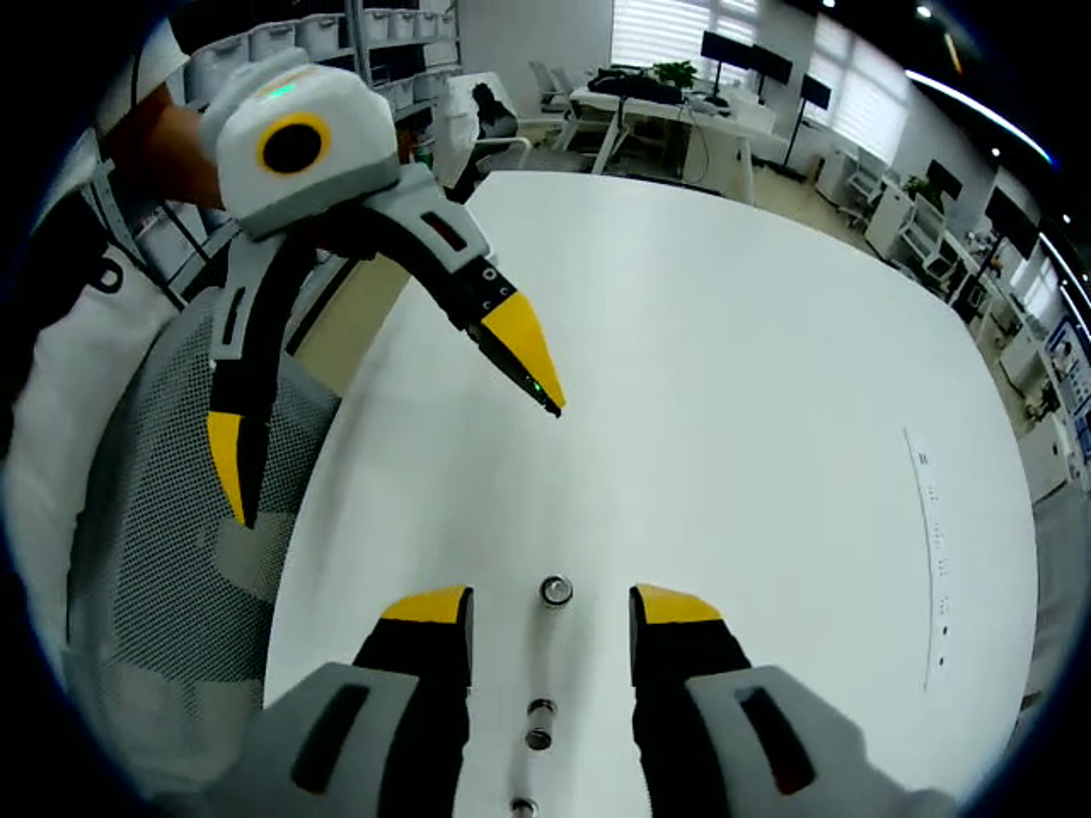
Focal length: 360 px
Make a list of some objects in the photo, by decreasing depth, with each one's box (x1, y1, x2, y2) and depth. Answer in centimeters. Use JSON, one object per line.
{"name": "white desk", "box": [557, 87, 788, 204], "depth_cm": 178.1}
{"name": "white desk", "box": [264, 172, 1036, 816], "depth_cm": 26.4}
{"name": "small metal cylinder", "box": [540, 574, 574, 608], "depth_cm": 15.1}

